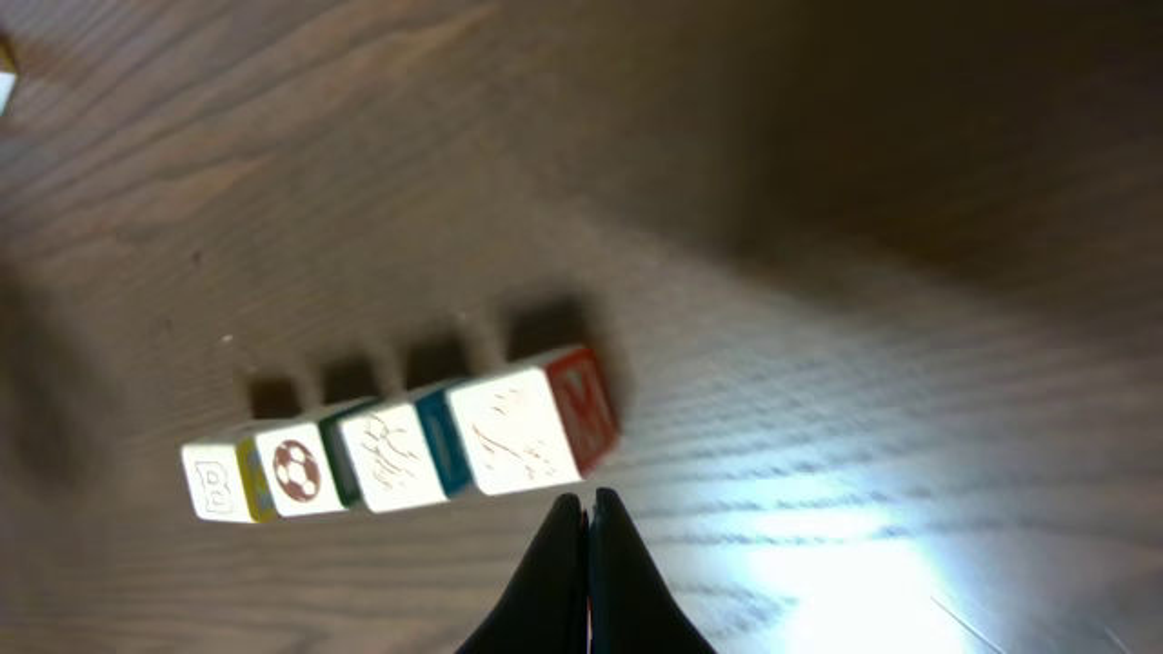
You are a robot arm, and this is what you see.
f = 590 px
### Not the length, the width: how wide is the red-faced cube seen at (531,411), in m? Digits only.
0.041

